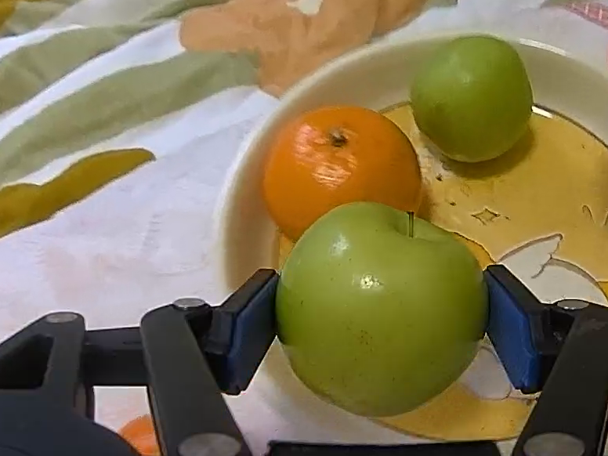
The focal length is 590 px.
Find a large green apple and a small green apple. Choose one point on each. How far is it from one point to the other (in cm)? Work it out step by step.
Large green apple: at (381, 303), depth ≈ 11.9 cm
Small green apple: at (472, 91), depth ≈ 22.9 cm
Offset in the image plane ≈ 6.5 cm
Depth offset = 22.9 − 11.9 = 11.0 cm
Straight-line distance = √(offset in the image plane² + depth offset²) = √(6.5² + 11.0²) = 12.8 cm
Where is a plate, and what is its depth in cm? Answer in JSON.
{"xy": [589, 215], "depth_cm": 23.7}
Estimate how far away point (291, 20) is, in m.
0.60
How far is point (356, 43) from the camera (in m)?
0.58
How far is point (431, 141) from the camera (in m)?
0.27
